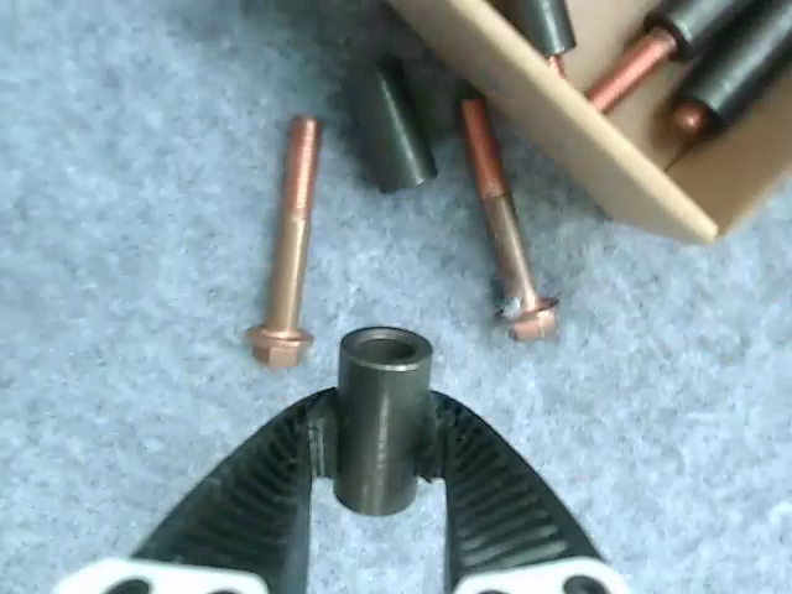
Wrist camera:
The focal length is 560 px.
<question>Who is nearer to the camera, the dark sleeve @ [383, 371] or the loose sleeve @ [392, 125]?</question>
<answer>dark sleeve</answer>
